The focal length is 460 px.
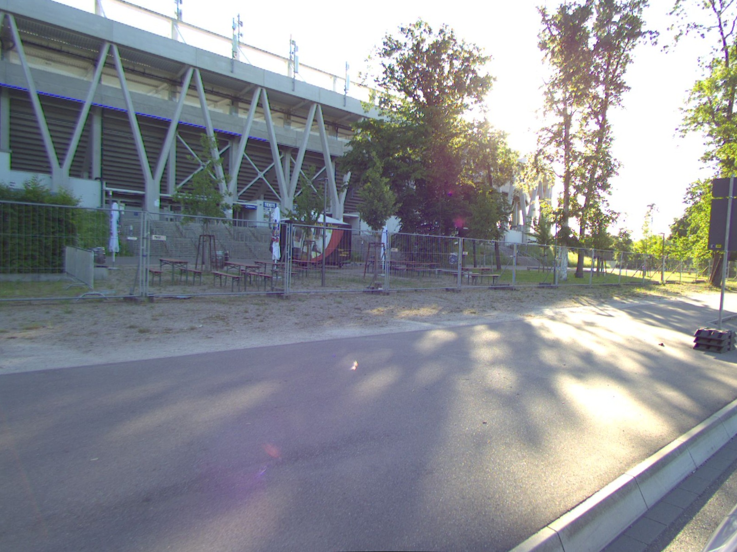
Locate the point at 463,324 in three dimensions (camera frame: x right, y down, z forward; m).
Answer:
(1.95, 0.95, 9.29)

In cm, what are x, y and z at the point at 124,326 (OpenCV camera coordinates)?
(-389, 78, 752)

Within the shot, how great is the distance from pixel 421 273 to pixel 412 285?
26.1ft

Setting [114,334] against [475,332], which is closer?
[114,334]

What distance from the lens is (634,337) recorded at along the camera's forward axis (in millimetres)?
8367

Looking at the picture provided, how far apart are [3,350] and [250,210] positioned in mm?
55538

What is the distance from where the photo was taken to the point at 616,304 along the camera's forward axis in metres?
14.5

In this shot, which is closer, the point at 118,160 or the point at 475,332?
the point at 475,332

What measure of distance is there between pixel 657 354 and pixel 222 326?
699 centimetres

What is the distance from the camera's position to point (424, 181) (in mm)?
35988

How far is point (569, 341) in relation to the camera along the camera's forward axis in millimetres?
7740

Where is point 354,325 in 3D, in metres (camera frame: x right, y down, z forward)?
(-0.25, 0.89, 8.49)

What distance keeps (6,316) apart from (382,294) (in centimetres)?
913

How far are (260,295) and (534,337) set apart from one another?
7.09 m

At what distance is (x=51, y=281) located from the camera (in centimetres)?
1346

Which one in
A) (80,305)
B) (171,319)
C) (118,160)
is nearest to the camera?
(171,319)

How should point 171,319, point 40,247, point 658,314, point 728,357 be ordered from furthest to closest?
point 40,247
point 658,314
point 171,319
point 728,357

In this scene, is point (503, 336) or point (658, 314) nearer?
point (503, 336)

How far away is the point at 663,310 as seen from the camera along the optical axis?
13517 mm

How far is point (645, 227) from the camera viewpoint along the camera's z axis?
160 feet

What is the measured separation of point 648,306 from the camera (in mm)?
14287

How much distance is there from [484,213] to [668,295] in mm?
12058

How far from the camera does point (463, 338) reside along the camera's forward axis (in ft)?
24.6
